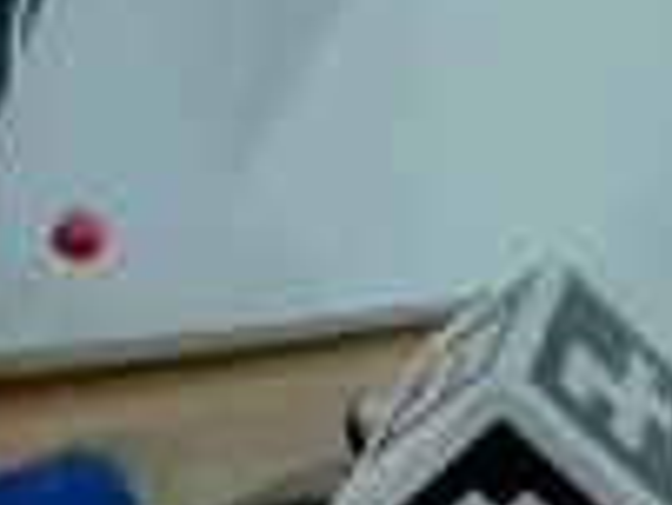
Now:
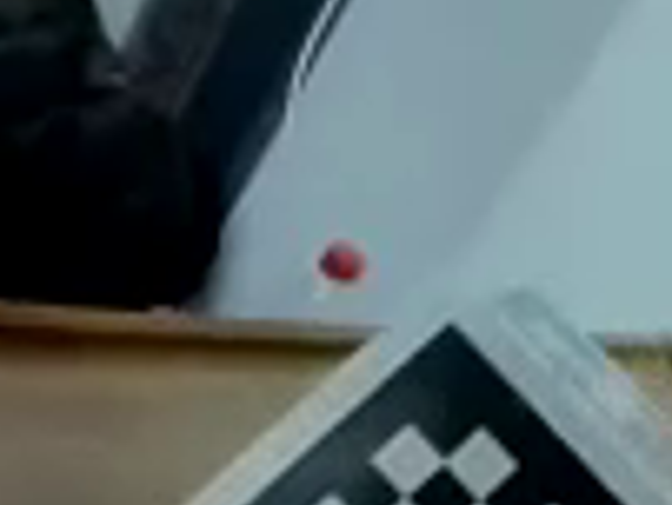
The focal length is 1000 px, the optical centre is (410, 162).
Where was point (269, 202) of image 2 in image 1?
[8, 160]
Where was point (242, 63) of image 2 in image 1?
out of view
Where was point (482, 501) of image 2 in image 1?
moved
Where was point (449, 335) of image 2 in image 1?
moved
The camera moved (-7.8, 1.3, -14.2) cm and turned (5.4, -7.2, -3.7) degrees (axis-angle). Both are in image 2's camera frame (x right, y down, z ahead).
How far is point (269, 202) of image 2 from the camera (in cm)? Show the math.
Match in image 1: (8, 160)
Lens distortion: too large to triangulate
Depth by eye: about 86.9 cm
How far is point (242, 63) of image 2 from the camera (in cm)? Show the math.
Match in image 1: out of view, so can't triangulate
Depth by eye: about 89.2 cm
